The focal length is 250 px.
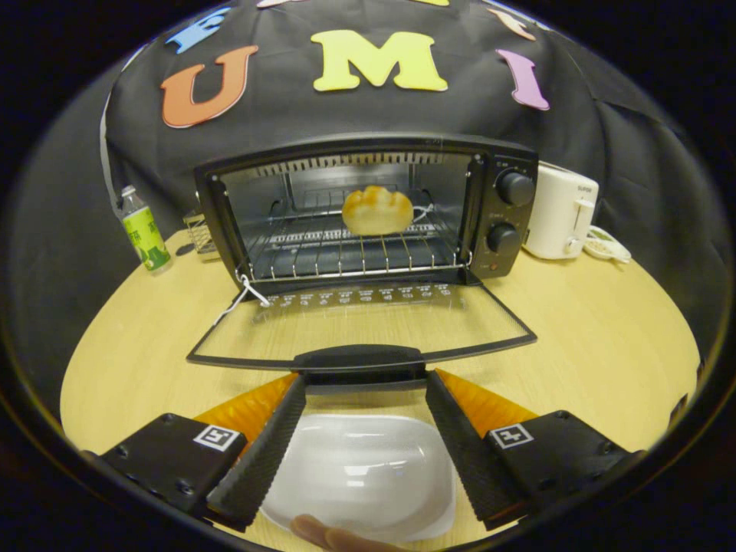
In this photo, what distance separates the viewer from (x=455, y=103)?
456 mm

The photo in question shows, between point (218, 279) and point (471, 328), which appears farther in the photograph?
point (218, 279)

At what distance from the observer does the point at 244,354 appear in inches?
8.16

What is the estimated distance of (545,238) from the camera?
30.1 cm

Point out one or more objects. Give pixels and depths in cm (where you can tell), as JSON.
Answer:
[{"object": "green-labelled bottle", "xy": [145, 231]}, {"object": "empty white dish", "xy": [359, 471]}, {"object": "white toaster", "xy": [561, 211], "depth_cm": 25.9}, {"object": "black toaster oven", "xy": [367, 211]}, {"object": "small dish", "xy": [606, 244]}, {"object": "round wooden table", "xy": [597, 337]}]

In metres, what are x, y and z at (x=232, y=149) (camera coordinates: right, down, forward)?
(-0.338, -0.367, 0.467)

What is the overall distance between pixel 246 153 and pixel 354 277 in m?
0.18

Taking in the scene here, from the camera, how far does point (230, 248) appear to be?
227mm

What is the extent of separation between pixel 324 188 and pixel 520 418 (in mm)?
435

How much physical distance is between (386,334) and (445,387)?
0.12 meters

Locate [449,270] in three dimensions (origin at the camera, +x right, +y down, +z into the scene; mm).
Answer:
(91, -8, 264)

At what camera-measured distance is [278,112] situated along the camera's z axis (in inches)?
17.28

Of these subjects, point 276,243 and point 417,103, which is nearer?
point 276,243

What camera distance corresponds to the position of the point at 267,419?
0.09 metres

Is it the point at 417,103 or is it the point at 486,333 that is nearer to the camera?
the point at 486,333

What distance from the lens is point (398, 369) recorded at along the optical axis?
0.447 ft

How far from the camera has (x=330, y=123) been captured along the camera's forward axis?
476mm

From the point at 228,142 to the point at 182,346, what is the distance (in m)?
0.56
